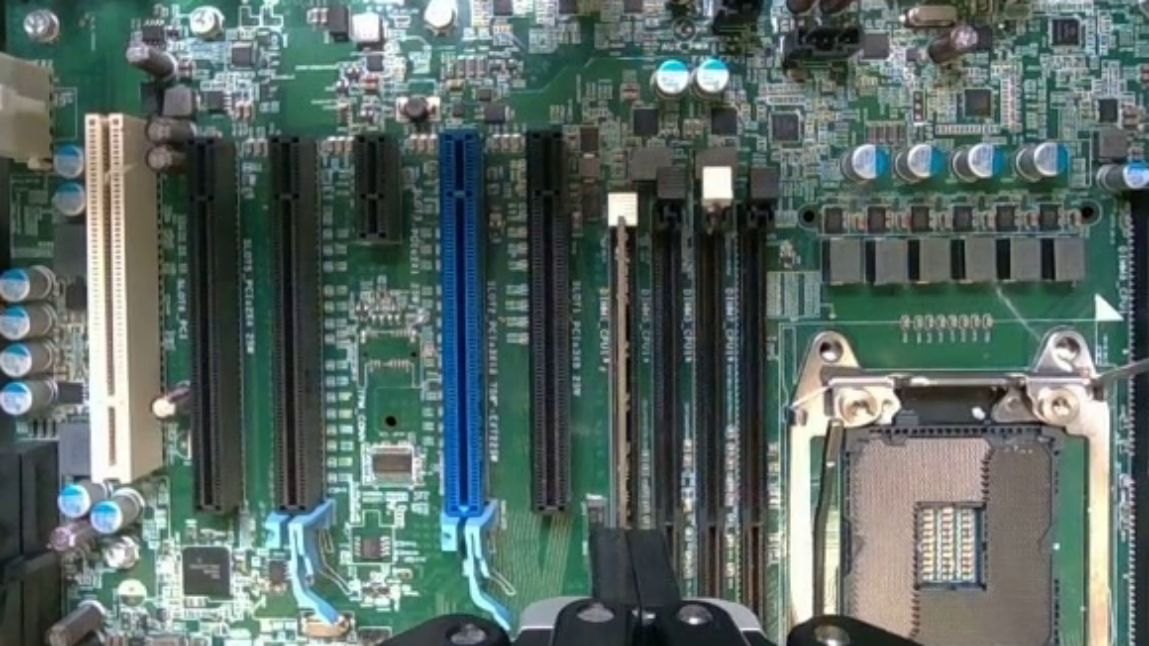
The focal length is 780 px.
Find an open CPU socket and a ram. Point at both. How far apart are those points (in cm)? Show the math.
Open CPU socket: at (945, 524), depth ≈ 18.6 cm
Ram: at (623, 373), depth ≈ 18.5 cm
Offset in the image plane ≈ 8.6 cm
Depth offset = 18.6 − 18.5 = 0.1 cm
Distance = √(offset in the image plane² + depth offset²) = √(8.6² + 0.1²) = 8.6 cm
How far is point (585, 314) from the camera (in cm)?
19.0
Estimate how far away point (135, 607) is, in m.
0.194
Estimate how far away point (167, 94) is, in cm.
19.1
